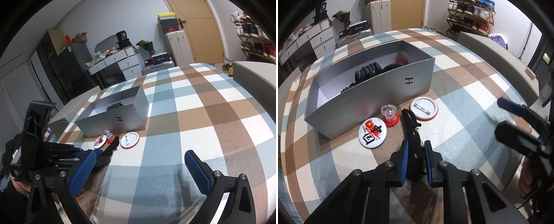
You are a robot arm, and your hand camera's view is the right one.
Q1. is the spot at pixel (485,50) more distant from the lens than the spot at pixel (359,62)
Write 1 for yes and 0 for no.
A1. 1

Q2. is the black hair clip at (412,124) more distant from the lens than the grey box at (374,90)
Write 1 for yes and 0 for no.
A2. 1

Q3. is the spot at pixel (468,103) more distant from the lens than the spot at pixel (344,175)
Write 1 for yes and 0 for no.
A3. 1

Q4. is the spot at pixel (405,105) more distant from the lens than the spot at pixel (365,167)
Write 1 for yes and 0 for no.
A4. 1

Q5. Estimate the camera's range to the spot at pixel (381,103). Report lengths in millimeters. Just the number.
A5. 133

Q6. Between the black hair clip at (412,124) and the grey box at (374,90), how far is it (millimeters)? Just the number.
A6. 61

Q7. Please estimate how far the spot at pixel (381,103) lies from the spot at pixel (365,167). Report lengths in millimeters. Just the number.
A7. 85

